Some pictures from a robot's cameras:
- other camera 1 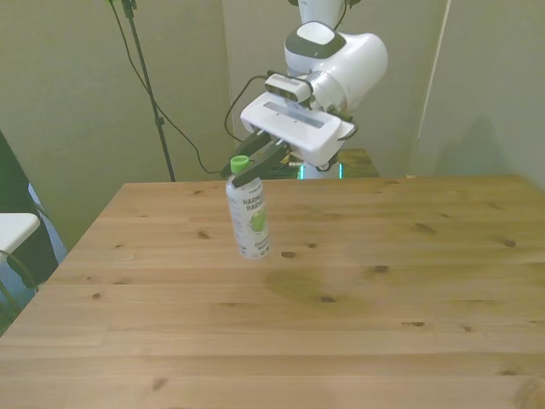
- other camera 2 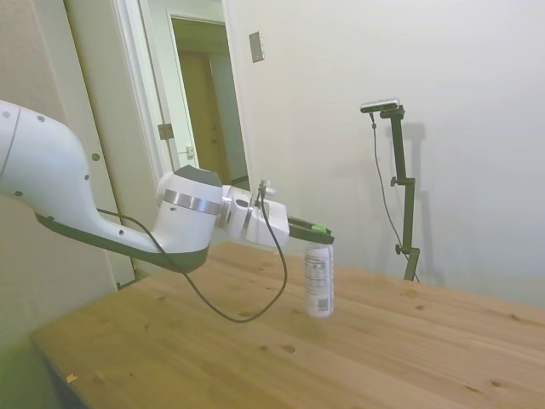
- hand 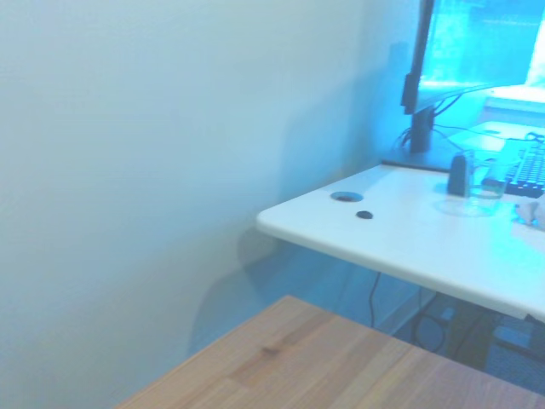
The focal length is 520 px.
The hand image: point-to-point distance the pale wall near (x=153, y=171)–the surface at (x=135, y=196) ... 48 mm.
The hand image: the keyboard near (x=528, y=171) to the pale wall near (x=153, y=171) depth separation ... 389 mm.
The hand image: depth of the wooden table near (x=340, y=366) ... 555 mm.
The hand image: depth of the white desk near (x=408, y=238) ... 841 mm.
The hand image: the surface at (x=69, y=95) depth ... 654 mm.
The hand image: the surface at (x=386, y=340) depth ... 599 mm.
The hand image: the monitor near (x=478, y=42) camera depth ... 1123 mm.
